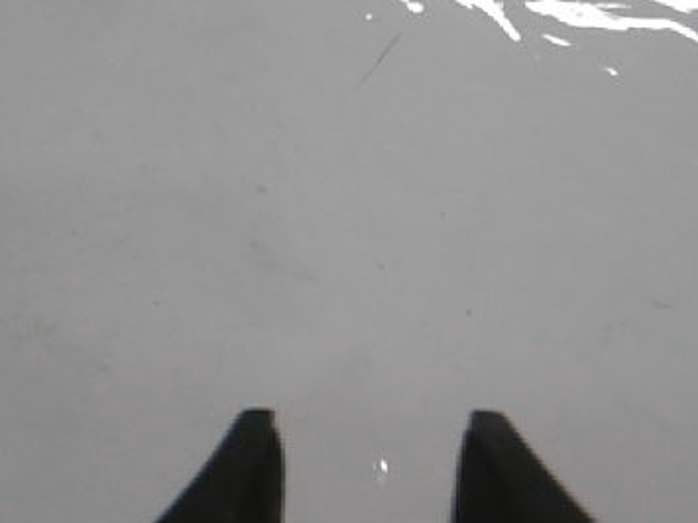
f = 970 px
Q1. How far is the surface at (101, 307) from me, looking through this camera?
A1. 192 mm.

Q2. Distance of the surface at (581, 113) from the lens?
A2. 204 mm.

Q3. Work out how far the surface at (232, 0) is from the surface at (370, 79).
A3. 33 mm.

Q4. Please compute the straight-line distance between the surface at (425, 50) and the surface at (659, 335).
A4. 77 mm.

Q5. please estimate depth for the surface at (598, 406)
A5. 198 mm.

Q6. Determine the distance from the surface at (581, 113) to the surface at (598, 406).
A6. 61 mm.

